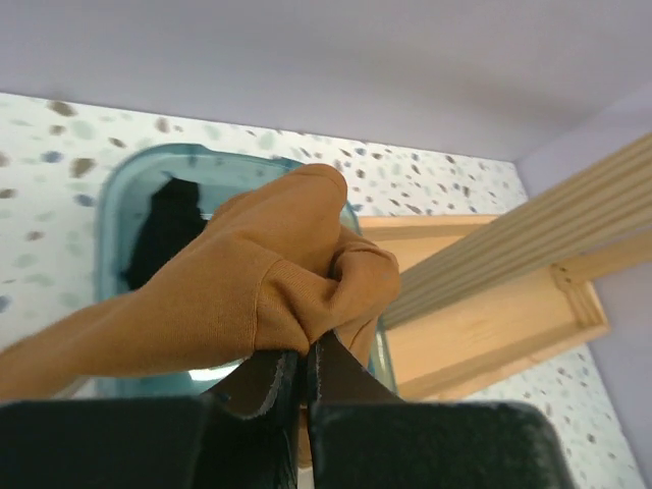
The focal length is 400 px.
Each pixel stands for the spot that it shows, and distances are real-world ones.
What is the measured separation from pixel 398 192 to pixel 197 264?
1.782ft

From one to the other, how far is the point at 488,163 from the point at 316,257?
77.7 centimetres

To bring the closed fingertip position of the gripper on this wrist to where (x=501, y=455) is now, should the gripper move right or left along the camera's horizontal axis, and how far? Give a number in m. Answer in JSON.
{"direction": "right", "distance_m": 0.021}

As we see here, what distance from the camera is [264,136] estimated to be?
1.716 ft

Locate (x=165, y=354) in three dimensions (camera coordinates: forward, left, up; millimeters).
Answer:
(107, 45, -29)

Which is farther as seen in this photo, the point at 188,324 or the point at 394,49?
the point at 394,49

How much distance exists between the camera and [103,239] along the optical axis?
0.964 ft

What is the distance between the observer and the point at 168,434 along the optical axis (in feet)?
0.10

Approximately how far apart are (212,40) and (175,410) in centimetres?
42.3

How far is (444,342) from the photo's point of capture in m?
0.55

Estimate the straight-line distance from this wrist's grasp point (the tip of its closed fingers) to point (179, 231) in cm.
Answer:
25.2

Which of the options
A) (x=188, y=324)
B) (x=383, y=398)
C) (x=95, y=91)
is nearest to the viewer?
(x=383, y=398)

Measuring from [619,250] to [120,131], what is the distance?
78.3cm

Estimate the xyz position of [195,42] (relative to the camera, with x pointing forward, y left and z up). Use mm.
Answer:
(380, 133, 198)

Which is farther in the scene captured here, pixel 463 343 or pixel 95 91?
pixel 463 343

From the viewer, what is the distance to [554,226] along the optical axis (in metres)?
0.27

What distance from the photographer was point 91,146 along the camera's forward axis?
0.40 m

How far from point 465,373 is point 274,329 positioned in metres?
0.49

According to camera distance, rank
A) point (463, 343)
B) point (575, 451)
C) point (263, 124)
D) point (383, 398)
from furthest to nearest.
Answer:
point (575, 451) > point (463, 343) > point (263, 124) > point (383, 398)

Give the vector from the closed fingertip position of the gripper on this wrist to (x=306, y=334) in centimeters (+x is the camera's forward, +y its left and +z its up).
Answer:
(-3.8, -0.1, 0.0)

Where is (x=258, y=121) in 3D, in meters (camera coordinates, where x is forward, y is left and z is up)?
(0.514, 0.096, 0.163)

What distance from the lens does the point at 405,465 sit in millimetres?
30

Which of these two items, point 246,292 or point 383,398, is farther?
point 246,292

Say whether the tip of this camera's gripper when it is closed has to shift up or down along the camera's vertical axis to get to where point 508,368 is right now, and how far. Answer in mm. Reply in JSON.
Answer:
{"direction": "down", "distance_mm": 139}

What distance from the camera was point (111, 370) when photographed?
110 millimetres

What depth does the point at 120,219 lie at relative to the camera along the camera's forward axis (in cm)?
32.0

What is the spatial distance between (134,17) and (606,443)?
0.91 meters
